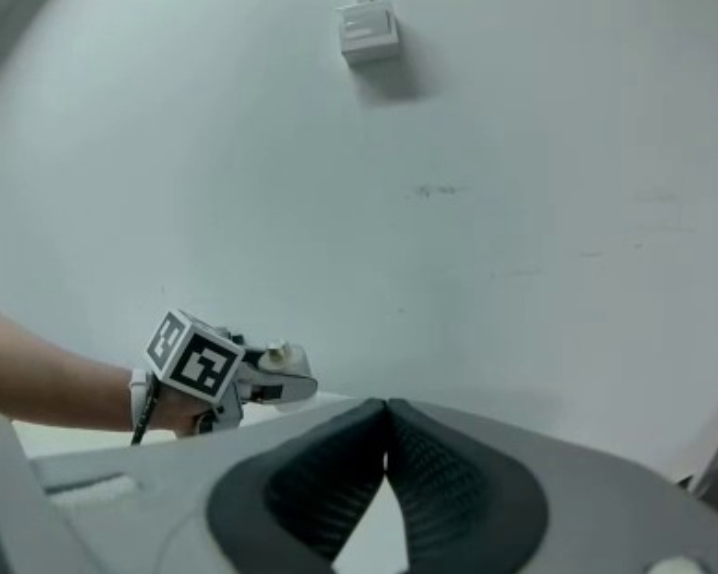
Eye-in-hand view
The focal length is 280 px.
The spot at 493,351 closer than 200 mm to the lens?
nope
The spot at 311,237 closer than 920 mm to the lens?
yep
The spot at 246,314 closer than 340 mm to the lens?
nope
